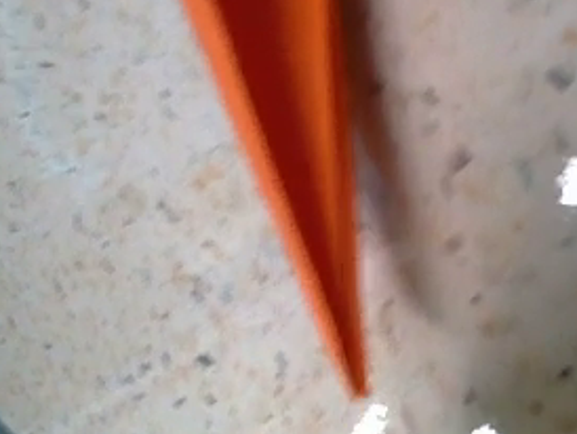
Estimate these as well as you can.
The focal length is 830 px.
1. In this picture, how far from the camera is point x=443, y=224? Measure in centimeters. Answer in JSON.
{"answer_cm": 8.5}
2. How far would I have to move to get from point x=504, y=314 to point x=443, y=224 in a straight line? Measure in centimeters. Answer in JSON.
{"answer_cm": 1.1}
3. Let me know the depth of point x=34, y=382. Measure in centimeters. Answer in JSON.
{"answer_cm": 26.3}
